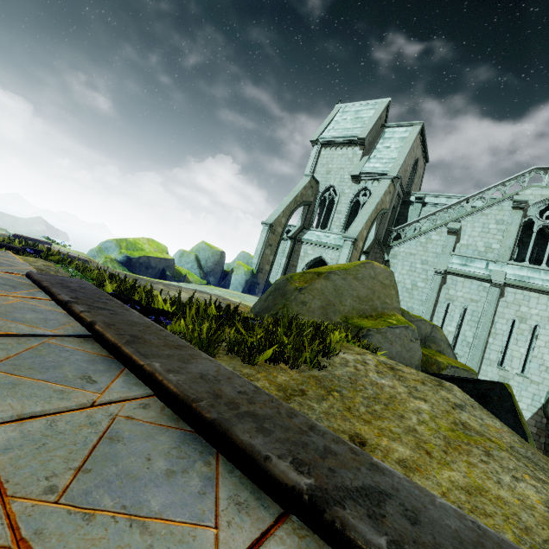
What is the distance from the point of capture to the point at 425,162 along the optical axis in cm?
2911

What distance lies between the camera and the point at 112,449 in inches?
51.5

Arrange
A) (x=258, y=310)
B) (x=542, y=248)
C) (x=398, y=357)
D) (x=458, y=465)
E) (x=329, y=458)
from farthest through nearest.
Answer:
(x=542, y=248) → (x=258, y=310) → (x=398, y=357) → (x=458, y=465) → (x=329, y=458)

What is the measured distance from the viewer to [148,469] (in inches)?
49.6

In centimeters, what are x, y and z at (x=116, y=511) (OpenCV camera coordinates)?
(-58, 87, 102)

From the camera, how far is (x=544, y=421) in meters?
14.8

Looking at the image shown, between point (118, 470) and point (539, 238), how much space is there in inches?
1192

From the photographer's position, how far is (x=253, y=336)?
365 cm

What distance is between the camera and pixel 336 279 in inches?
373

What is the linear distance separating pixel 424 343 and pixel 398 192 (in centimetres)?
1625

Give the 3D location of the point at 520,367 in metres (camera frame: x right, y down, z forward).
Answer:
(14.10, 5.32, 15.86)

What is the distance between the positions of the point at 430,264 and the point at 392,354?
48.9 feet

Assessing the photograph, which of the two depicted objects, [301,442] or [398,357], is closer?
[301,442]

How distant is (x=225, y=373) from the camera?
2327 mm

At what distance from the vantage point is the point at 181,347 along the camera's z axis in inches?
103

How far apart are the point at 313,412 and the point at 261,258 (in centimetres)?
1943

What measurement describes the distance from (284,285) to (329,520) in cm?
838

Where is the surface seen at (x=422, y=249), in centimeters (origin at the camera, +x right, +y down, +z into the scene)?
(1110, -188, 2075)

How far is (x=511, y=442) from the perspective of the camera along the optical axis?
2.95 meters

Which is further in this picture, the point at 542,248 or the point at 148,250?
the point at 542,248

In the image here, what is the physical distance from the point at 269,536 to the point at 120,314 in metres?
2.65

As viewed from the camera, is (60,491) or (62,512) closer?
(62,512)

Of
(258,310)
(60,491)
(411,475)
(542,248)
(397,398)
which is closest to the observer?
(60,491)
